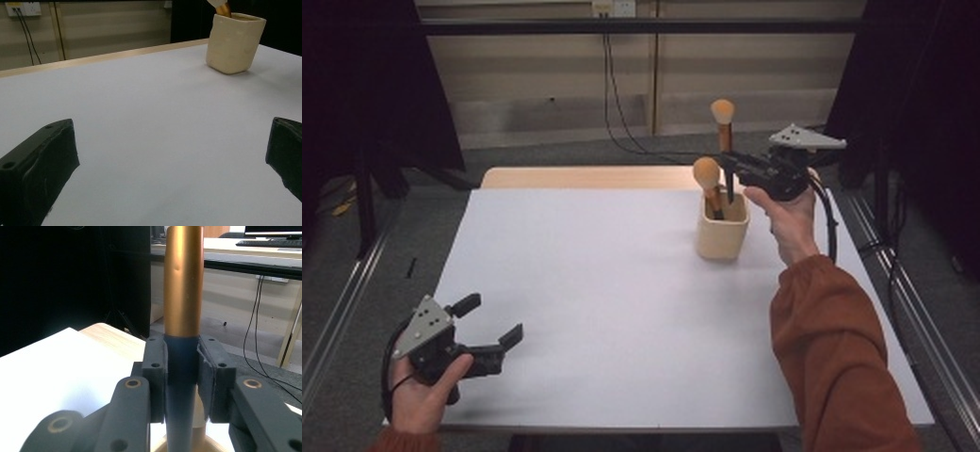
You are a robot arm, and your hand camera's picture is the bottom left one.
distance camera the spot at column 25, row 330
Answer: Somewhere near 1.215 m.
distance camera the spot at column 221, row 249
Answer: Somewhere near 1.177 m.
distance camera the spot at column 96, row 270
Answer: Somewhere near 1.457 m.
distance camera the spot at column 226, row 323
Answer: Somewhere near 1.836 m.
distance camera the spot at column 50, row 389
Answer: Somewhere near 0.392 m.
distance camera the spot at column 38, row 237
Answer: Somewhere near 1.129 m.
